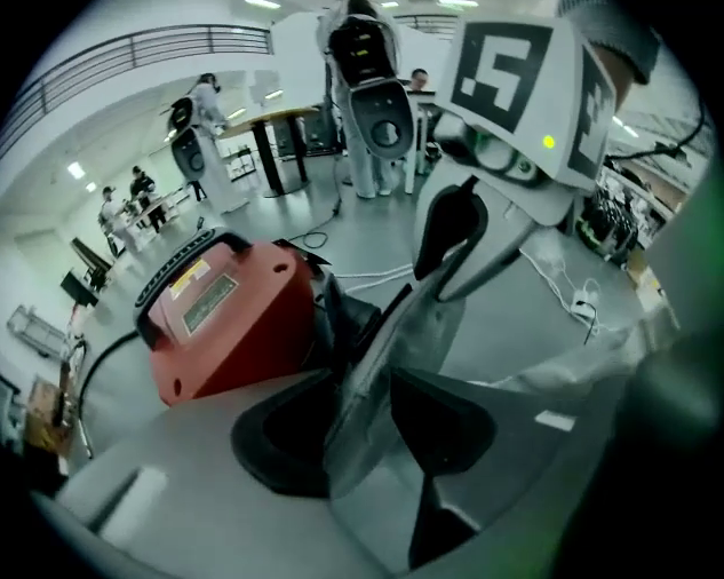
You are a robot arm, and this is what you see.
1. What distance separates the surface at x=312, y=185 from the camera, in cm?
161.6 centimetres.
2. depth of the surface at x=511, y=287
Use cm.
61.8 centimetres.
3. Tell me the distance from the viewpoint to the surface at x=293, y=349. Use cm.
12.9 centimetres.
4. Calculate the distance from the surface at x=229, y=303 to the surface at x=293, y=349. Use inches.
2.5 inches.
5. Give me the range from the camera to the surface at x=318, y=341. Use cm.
14.7 centimetres.
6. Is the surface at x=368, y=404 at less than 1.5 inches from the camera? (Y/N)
N.
